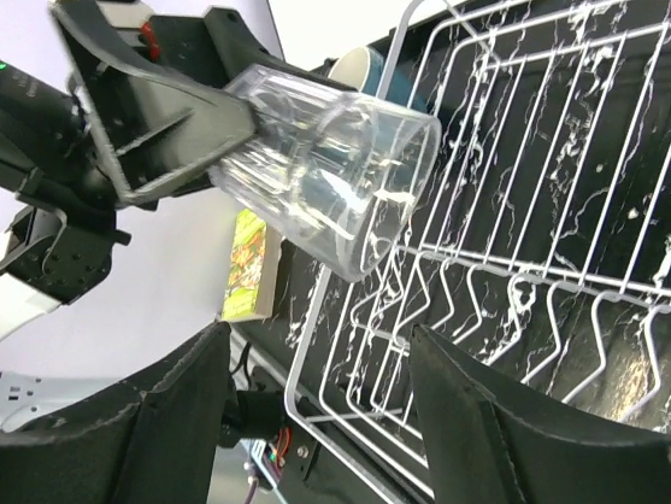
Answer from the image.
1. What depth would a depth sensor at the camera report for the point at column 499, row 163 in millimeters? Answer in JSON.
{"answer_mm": 460}
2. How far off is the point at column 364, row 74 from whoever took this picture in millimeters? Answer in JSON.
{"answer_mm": 515}
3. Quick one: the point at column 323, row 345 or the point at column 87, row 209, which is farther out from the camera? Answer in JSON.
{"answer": "point at column 323, row 345"}
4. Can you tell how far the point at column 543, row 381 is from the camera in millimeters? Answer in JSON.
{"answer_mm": 368}
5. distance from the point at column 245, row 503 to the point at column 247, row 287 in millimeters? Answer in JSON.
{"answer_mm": 316}
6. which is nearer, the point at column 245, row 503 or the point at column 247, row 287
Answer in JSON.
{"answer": "point at column 245, row 503"}
